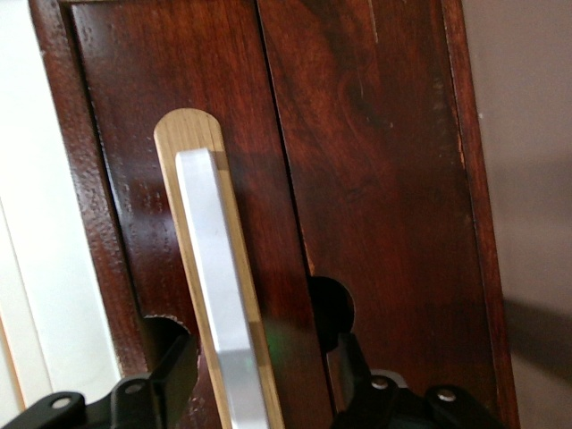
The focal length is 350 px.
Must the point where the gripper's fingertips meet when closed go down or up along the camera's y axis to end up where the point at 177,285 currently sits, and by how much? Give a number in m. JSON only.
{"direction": "up", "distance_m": 0.022}

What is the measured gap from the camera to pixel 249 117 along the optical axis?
0.156 meters

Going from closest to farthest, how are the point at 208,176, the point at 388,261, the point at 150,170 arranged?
the point at 208,176, the point at 150,170, the point at 388,261

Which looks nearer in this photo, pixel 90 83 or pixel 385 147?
pixel 90 83

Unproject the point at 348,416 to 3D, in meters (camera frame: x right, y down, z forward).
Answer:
(0.015, 0.050, 0.088)

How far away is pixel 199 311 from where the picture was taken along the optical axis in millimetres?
148

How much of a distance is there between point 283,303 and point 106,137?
108 millimetres

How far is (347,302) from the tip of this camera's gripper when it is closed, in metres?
0.044

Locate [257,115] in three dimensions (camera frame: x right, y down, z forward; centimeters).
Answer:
(-1.4, -4.7, 15.6)

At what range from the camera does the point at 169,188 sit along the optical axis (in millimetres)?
148

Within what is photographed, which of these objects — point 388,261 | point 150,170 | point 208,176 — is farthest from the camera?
point 388,261

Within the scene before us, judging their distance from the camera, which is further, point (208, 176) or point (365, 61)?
point (365, 61)

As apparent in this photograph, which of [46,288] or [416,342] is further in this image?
[416,342]

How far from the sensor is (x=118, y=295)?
15.3 centimetres

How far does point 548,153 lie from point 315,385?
0.148 meters

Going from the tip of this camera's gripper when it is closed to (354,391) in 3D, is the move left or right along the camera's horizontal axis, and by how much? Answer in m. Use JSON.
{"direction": "right", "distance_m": 0.035}

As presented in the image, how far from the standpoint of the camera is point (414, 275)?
0.580ft

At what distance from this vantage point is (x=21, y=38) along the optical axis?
13.9 centimetres

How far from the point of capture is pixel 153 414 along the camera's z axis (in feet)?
0.294

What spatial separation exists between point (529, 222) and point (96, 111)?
0.656 ft

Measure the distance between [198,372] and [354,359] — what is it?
0.241ft

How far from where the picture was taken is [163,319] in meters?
0.159

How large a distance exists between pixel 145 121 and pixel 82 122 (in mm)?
25

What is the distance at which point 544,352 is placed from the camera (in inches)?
6.56

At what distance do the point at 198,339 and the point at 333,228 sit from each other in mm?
82

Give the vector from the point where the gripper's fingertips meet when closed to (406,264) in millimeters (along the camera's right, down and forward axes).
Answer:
(72, -30, 12)

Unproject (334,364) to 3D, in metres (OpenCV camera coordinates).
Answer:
(0.023, 0.071, 0.170)
